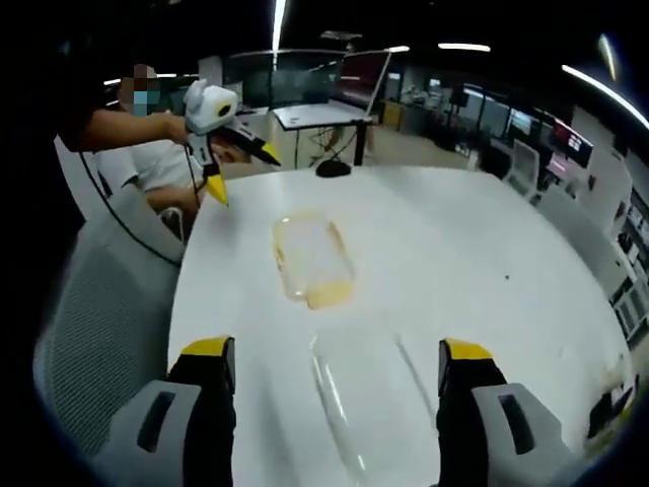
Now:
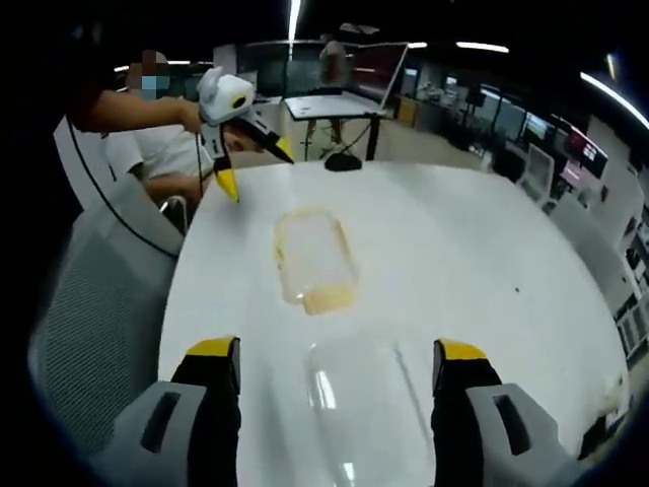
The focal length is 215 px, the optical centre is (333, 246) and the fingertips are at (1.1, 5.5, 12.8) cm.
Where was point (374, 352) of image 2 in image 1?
[376, 344]
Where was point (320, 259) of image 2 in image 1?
[318, 258]
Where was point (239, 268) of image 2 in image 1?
[241, 270]
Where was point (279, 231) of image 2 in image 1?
[277, 233]
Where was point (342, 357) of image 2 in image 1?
[344, 350]
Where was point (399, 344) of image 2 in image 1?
[400, 337]
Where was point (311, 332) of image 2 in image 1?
[313, 326]
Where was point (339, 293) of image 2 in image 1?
[338, 289]
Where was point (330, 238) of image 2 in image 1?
[325, 239]
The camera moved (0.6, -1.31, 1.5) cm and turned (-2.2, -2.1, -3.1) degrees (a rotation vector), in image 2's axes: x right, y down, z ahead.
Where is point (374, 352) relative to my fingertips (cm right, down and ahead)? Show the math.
In image 1: (376, 344)
Lens distortion: too large to triangulate
Depth by eye ~ 22.2 cm
Right of the camera ~ 4.7 cm
Down from the camera ~ 12.1 cm
Offset = (right, down, depth) - fingertips = (4.7, 12.1, 22.2) - (1.1, 5.5, 12.8) = (3.6, 6.6, 9.4) cm
Would the fingertips close on that exact spot? no
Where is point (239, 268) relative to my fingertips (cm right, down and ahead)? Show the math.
In image 1: (241, 270)
Lens distortion: too large to triangulate
Depth by eye ~ 29.3 cm
Right of the camera ~ -13.7 cm
Down from the camera ~ 3.1 cm
Offset = (right, down, depth) - fingertips = (-13.7, 3.1, 29.3) - (1.1, 5.5, 12.8) = (-14.8, -2.4, 16.5) cm
Would the fingertips close on that exact spot? no
